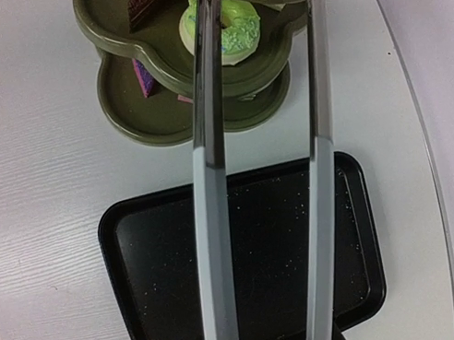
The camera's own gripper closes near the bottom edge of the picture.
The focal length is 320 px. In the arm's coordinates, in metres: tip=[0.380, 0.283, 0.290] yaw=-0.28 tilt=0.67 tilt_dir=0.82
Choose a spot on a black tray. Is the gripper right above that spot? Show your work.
Black tray: pixel (147, 239)
Where the gripper would land: (189, 249)
Gap right in the image ≈ -0.051 m
Gap up in the image ≈ 0.011 m
Image right, in the arm's axes = (cos(yaw), sin(yaw)) = (cos(-0.28), sin(-0.28)) = (0.961, -0.276)
Image up, in the arm's axes = (-sin(yaw), cos(yaw)) = (0.276, 0.961)
Move = gap right · image right + gap up · image up = -0.051 · (0.961, -0.276) + 0.011 · (0.276, 0.961) = (-0.046, 0.025) m
Goal = tip + move = (0.380, 0.283) + (-0.046, 0.025) = (0.334, 0.308) m
Distance to move = √((-0.046)² + 0.025²) = 0.052 m
Lined up (within 0.02 m)? 0.052 ≥ 0.02, so no
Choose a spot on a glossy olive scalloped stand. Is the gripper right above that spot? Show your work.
Glossy olive scalloped stand: pixel (157, 119)
Where the gripper would land: (189, 249)
Gap right in the image ≈ -0.043 m
Gap up in the image ≈ 0.155 m
Image right, in the arm's axes = (cos(yaw), sin(yaw)) = (cos(-0.28), sin(-0.28)) = (0.961, -0.276)
Image up, in the arm's axes = (-sin(yaw), cos(yaw)) = (0.276, 0.961)
Move = gap right · image right + gap up · image up = -0.043 · (0.961, -0.276) + 0.155 · (0.276, 0.961) = (0.001, 0.161) m
Goal = tip + move = (0.380, 0.283) + (0.001, 0.161) = (0.381, 0.444) m
Distance to move = √(0.001² + 0.161²) = 0.161 m
Lined up (within 0.02 m)? 0.161 ≥ 0.02, so no
